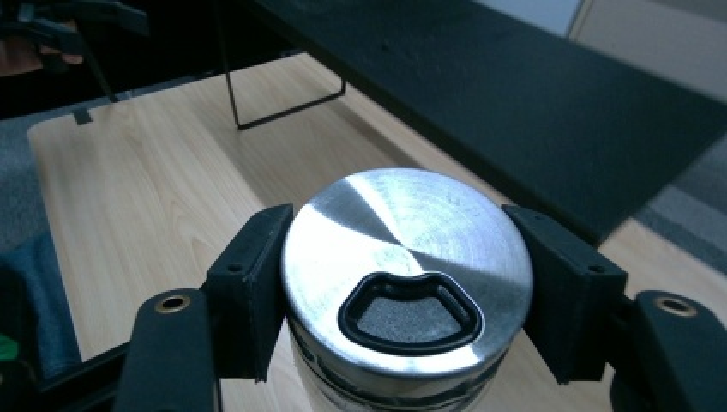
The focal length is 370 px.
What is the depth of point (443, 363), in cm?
6.8
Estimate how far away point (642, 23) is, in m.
1.166
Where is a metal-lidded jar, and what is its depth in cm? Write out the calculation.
Pixel: (407, 273)
Edges: (285, 289), (530, 289)
Size in the image = 530 - 285 = 245 px
Actual size ~ 5.2 cm
Distance = focal length * actual size / size in the image = 370 * 5.2 / 245 = 7.9 cm
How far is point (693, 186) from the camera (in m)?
1.380
